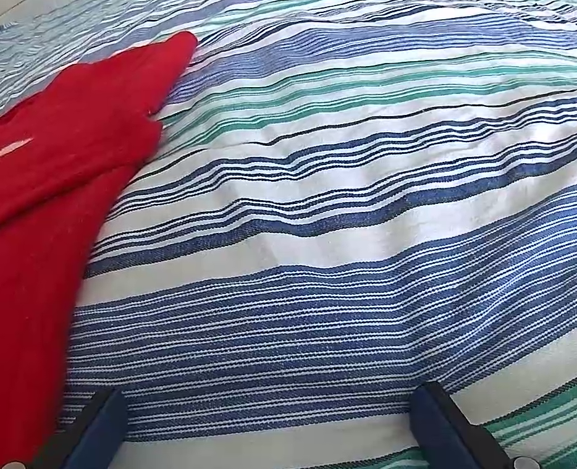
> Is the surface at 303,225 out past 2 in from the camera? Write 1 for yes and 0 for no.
1
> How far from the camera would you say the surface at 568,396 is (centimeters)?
7.3 cm
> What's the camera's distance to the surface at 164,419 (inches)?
3.7 in
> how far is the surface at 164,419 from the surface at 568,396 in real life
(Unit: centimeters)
11.1 cm
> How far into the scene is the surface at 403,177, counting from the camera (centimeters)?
14.1 cm
